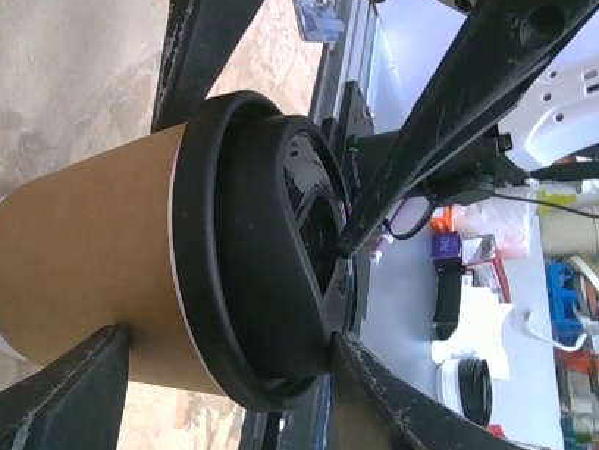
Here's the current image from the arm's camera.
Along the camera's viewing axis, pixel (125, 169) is 0.14 meters out.
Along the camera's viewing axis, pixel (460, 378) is 0.79 meters out.
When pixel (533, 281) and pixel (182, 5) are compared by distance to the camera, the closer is pixel (182, 5).
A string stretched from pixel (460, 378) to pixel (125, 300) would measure 0.73 meters.
